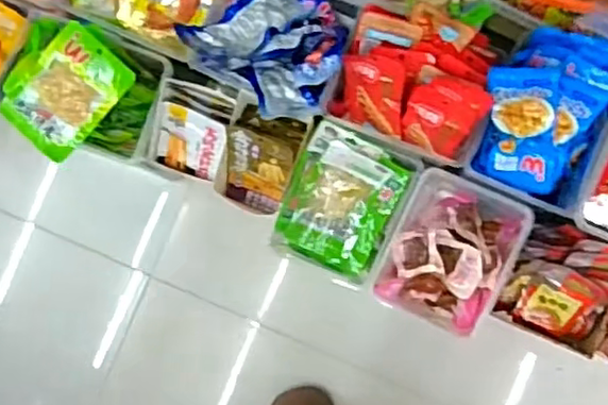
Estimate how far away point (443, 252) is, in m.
0.903
